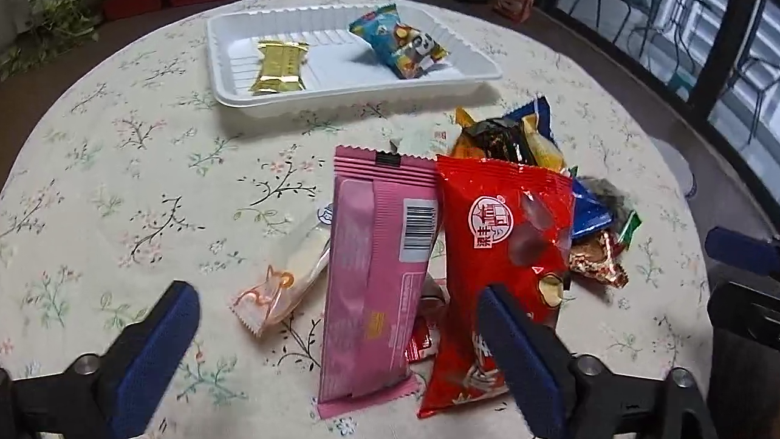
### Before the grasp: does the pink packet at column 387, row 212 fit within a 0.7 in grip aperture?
no

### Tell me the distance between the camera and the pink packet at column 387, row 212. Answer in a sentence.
The distance between the lens and the pink packet at column 387, row 212 is 5.2 in.

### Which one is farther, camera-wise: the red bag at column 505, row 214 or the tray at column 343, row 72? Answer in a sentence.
Of the two, the red bag at column 505, row 214 and the tray at column 343, row 72, the farther is the tray.

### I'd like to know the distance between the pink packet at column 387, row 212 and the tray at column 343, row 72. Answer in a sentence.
distance from the pink packet at column 387, row 212 to the tray at column 343, row 72 is roughly 10.2 in

